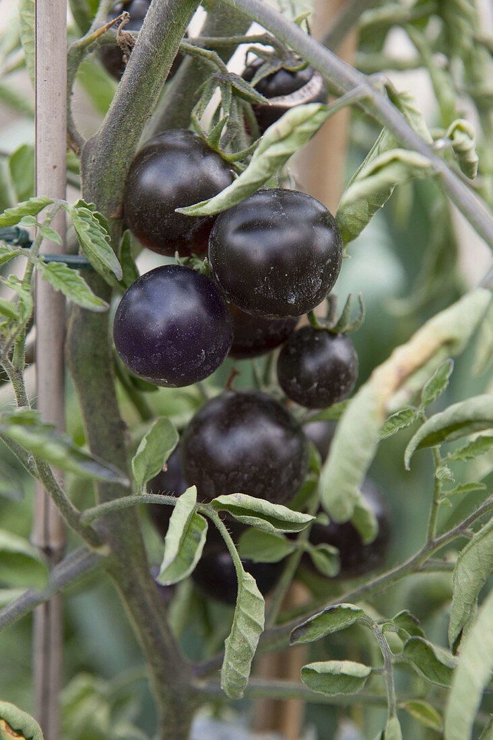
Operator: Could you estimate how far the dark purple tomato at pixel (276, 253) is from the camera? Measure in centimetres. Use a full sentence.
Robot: The range from the camera to the dark purple tomato at pixel (276, 253) is 36.6 centimetres.
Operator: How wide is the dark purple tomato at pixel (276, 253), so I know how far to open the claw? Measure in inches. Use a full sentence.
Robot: The real width of the dark purple tomato at pixel (276, 253) is roughly 1.6 inches.
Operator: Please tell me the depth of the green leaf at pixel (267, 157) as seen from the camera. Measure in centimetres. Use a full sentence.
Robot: Seen from the camera, the green leaf at pixel (267, 157) lies at a depth of 33.1 centimetres.
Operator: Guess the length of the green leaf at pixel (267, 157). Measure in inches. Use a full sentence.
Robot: The span of the green leaf at pixel (267, 157) along its longest direction is 2.0 inches.
